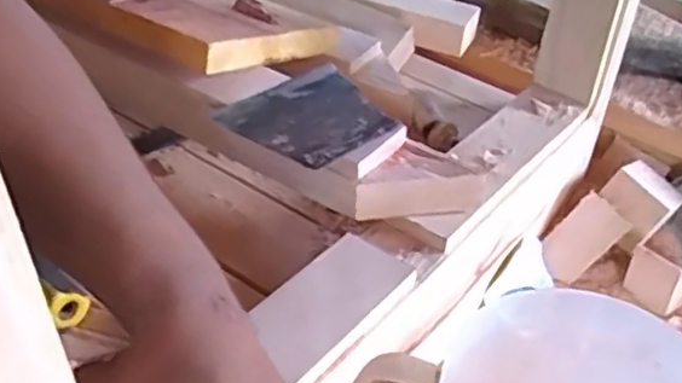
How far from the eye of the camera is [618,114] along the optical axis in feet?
2.407

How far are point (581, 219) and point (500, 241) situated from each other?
0.123 m

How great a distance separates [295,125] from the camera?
0.500 metres

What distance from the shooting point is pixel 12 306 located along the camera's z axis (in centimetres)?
20.5

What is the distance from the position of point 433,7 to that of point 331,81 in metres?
0.295

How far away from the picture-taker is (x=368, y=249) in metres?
0.475

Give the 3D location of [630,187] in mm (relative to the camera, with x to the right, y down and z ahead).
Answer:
(260, -4, 643)

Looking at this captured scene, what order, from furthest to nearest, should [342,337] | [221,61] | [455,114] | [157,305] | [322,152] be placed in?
[455,114] > [221,61] > [322,152] > [342,337] > [157,305]

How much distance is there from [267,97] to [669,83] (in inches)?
18.67

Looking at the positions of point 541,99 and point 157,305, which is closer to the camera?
point 157,305

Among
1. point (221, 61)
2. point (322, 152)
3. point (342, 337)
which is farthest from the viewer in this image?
point (221, 61)

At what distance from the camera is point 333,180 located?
490 mm

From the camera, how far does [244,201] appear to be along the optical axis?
0.577 metres

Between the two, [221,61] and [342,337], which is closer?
[342,337]

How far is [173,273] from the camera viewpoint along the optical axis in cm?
32.6

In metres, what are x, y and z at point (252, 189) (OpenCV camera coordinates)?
(-0.070, -0.002, 0.588)

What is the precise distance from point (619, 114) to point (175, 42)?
1.465 ft

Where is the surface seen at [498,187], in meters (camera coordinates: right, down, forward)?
(0.114, -0.003, 0.523)

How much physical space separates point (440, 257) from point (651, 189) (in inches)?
10.60

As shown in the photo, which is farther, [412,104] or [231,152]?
[412,104]

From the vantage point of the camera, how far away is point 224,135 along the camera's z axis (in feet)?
1.776

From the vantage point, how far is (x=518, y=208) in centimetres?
56.7

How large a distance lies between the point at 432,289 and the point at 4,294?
12.77 inches
